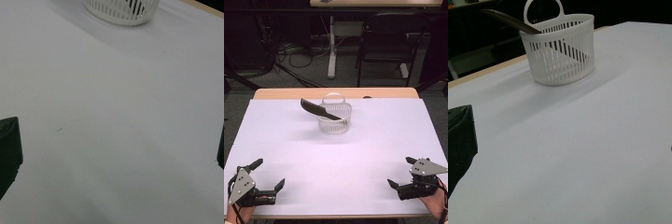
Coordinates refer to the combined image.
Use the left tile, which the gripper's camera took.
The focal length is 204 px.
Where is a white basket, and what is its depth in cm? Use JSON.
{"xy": [122, 10], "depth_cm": 29.6}
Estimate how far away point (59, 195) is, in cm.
15.1
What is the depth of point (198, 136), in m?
0.200
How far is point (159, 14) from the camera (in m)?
0.361
